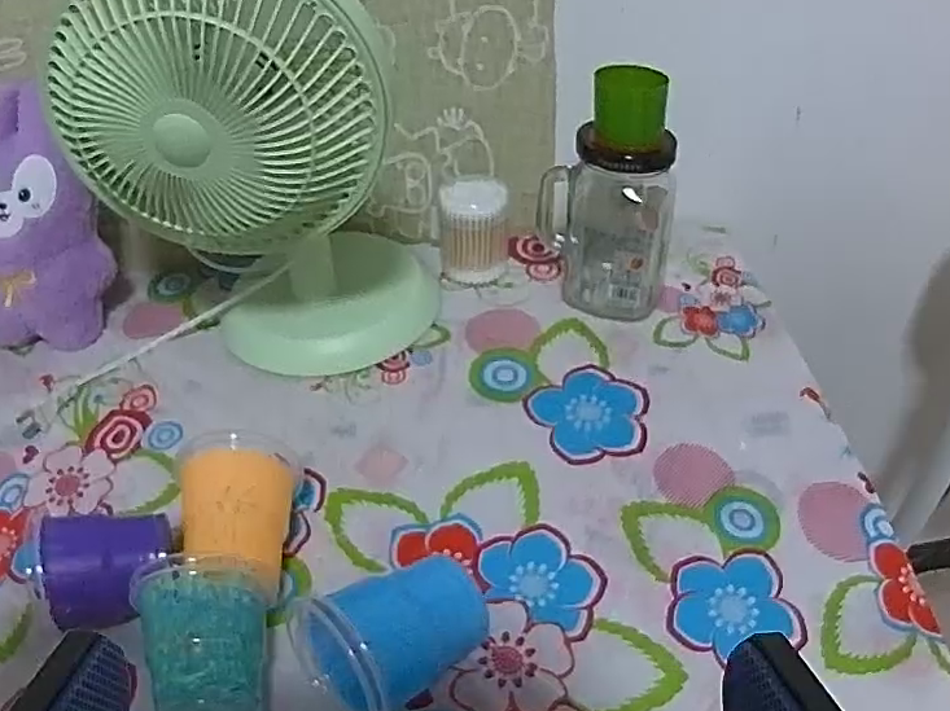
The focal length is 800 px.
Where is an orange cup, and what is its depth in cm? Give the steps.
Pixel: (239, 479)
Opposite edges: (182, 494), (290, 517)
Apparent span = √((290 − 182)² + (517 − 494)²) = 110 px
Actual span ≈ 6.1 cm
Depth = focal length × actual span ÷ apparent span = 800 × 6.1 ÷ 110 = 44.4 cm
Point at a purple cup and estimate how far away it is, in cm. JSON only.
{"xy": [95, 556], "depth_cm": 39.7}
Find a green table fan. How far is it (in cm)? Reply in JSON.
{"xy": [218, 77], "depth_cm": 37.6}
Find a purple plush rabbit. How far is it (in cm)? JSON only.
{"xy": [38, 258], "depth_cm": 57.6}
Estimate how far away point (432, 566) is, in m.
0.389
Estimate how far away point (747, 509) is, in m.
0.464
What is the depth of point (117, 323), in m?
0.650
